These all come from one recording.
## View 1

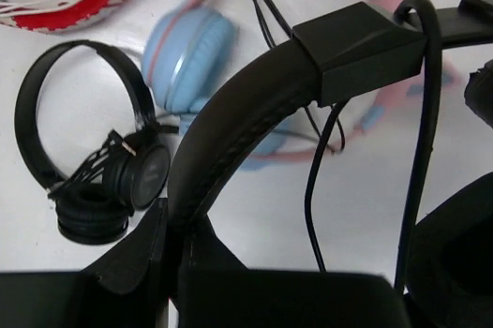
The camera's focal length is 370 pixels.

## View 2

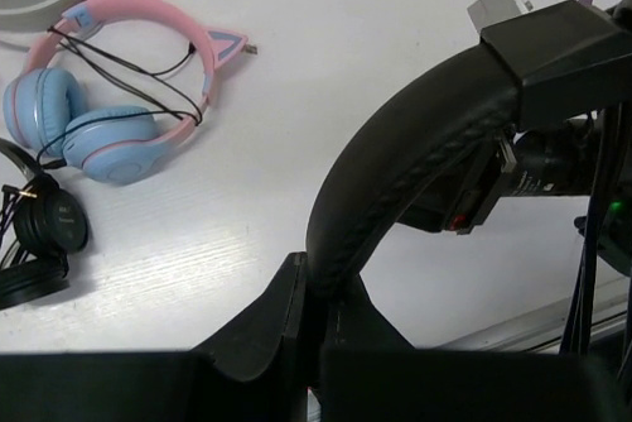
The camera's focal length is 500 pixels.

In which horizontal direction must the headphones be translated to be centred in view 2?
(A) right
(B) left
A
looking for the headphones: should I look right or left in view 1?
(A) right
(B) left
B
